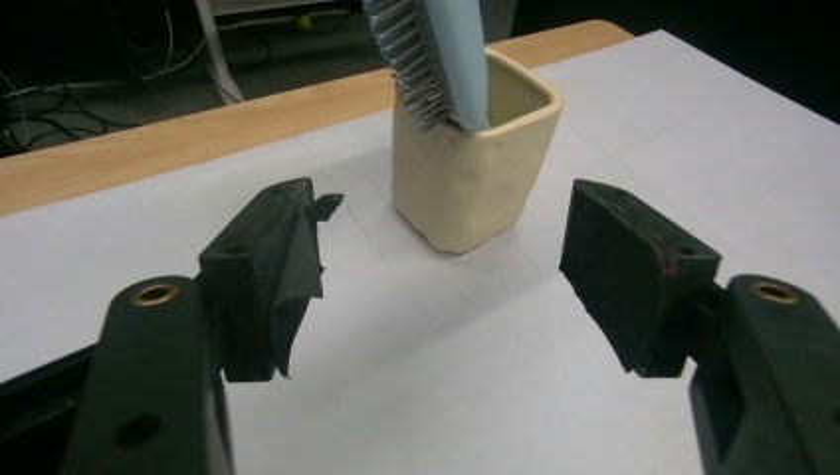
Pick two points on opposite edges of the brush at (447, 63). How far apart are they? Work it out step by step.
True span ≈ 4.1 cm
Endpoints: (389, 66), (484, 62)
Apparent span = √((484 - 389)² + (66 - 62)²) = 95 px
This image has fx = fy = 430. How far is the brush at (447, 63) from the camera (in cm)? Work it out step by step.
Distance from the camera = focal length · true span / apparent span = 430 · 4.1 / 95 = 18.6 cm
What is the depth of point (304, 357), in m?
0.249
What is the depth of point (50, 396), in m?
0.063
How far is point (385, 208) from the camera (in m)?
0.331
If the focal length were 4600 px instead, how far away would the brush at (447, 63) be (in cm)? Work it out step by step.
Distance from the camera = focal length · true span / apparent span = 4600 · 4.1 / 95 = 198.5 cm
